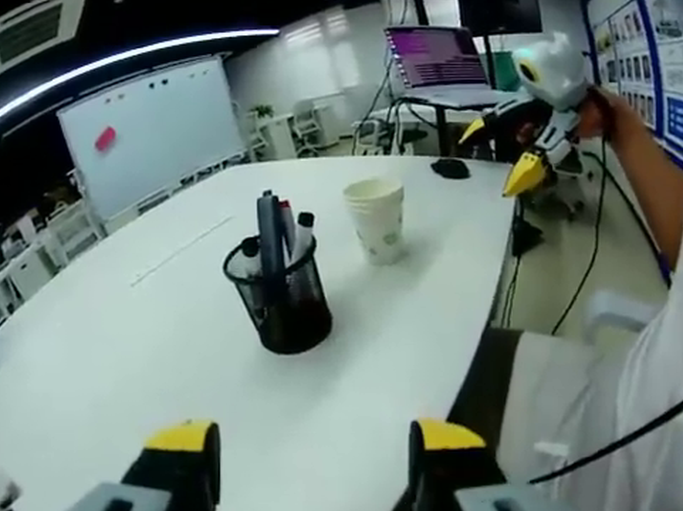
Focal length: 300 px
Operator: When you look at this photo, can you tell me which of the two, the whiteboard at pixel (171, 119) or the pen holder, is positioned farther away from the camera that took it? Answer in a sentence.
Robot: The whiteboard, it's more distant.
Operator: Could you estimate how far the white paper cup is from the camera? No need to be exact. Answer in a sentence.
Robot: It's 33 centimetres away.
Operator: How long is the white paper cup please? No need to be exact. Tell me briefly.
Robot: Around 11 centimetres long.
Operator: Measure the white paper cup at pixel (374, 215) to the whiteboard at pixel (171, 119), straight line. No need to be exact. Tell me briefly.
Robot: Straight line: 135 centimetres.
